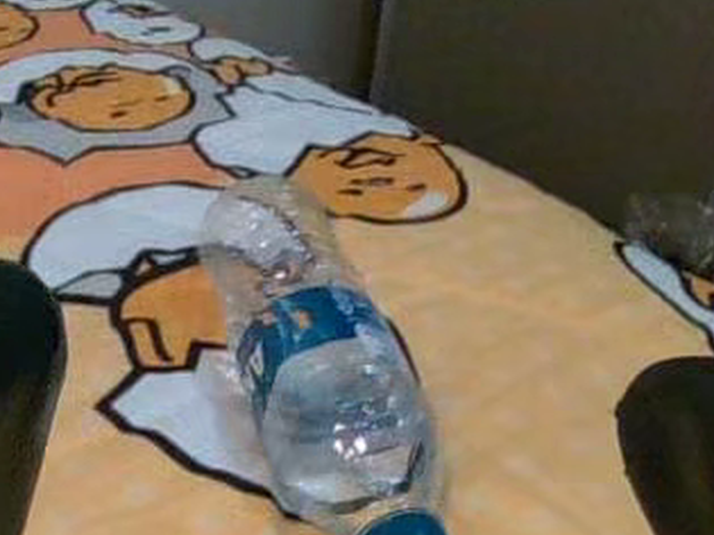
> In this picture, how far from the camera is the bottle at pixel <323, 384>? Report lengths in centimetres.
32.4 centimetres
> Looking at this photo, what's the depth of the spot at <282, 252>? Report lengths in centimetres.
42.6 centimetres
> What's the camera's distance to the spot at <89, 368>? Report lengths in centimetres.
36.7 centimetres
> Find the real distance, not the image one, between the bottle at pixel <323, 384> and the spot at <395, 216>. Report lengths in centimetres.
21.0 centimetres
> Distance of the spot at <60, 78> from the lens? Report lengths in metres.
0.660 metres
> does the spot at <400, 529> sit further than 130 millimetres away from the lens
yes
